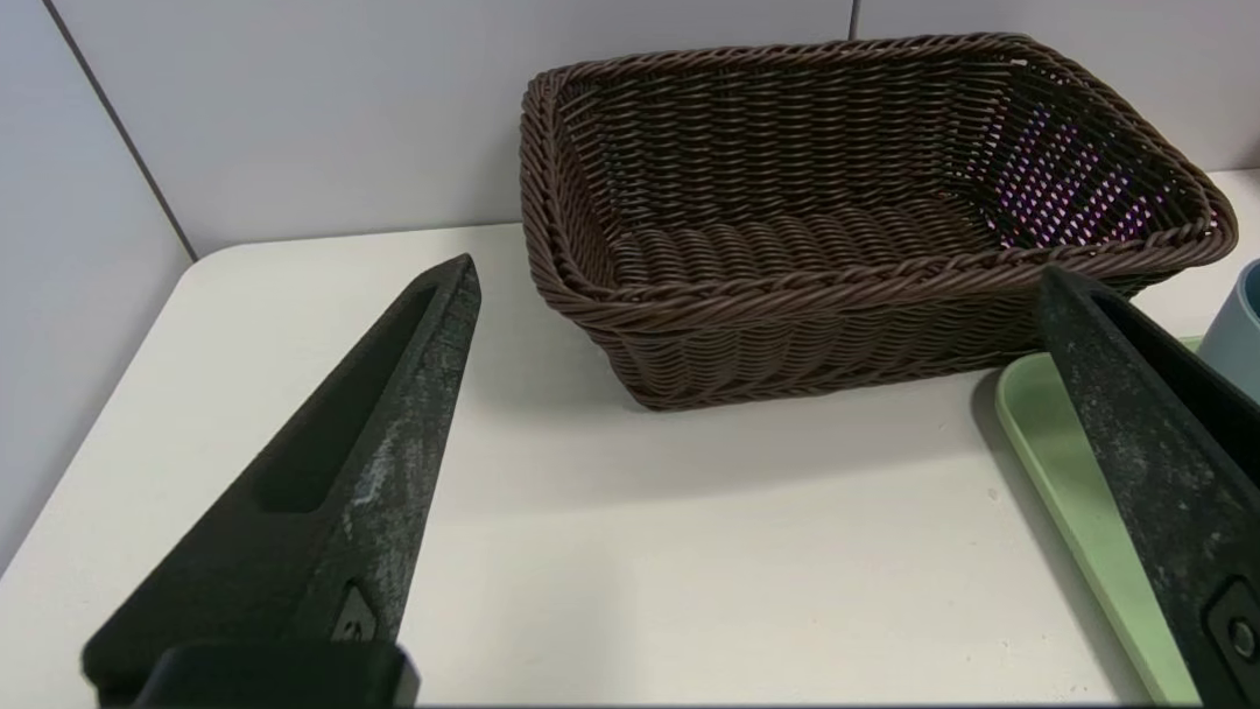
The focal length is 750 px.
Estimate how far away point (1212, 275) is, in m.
0.439
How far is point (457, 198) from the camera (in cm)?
45.8
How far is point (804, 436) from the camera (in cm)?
35.0
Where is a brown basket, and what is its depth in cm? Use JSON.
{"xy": [804, 204], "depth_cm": 46.1}
